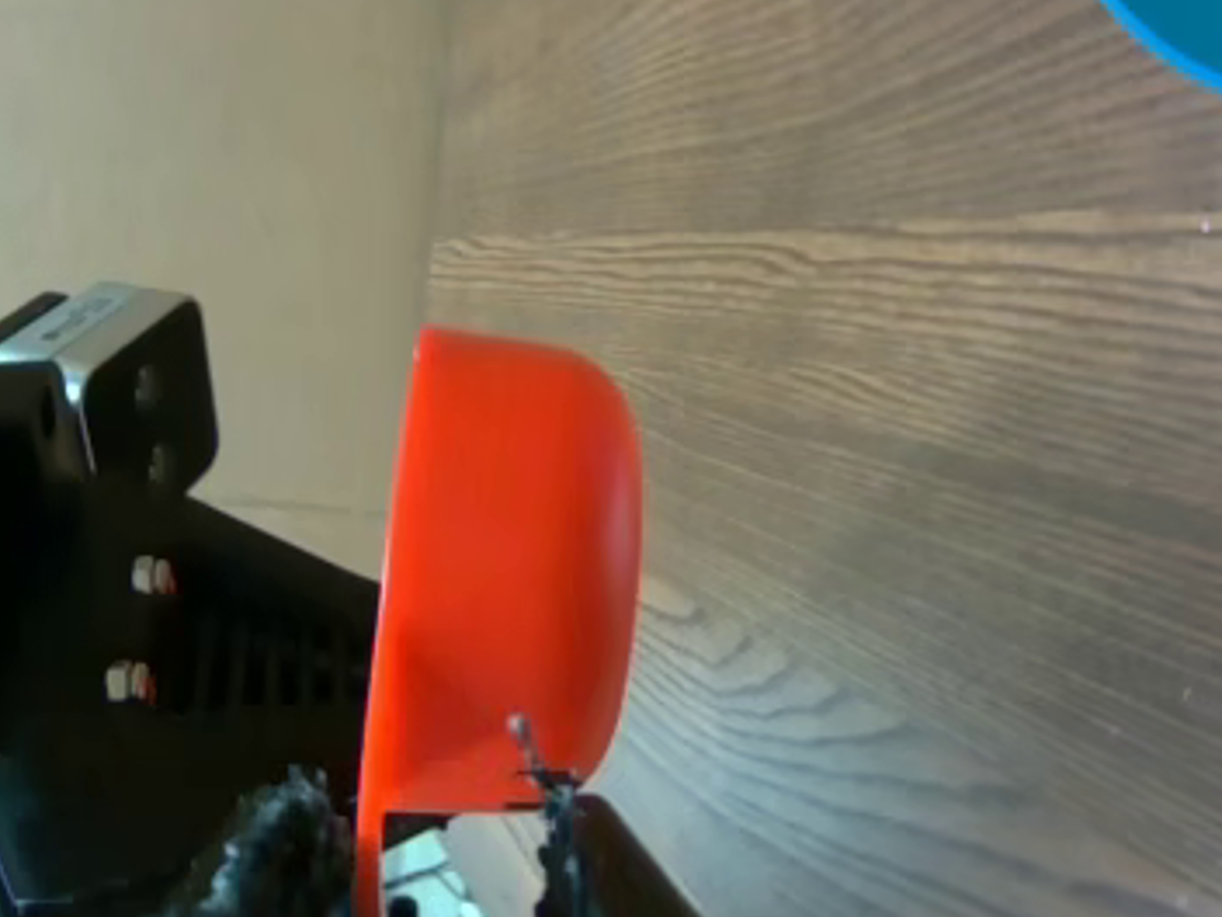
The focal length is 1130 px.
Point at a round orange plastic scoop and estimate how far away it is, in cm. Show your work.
Position in the image: (473, 647)
Opposite edges: (377, 652), (621, 683)
Size in the image = √((621 - 377)² + (683 - 652)²) = 246 px
Real size ≈ 2.6 cm
Depth = focal length · real size / size in the image = 1130 · 2.6 / 246 = 11.9 cm
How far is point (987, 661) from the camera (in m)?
0.335
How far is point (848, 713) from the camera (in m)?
0.392
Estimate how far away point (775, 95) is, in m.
0.454
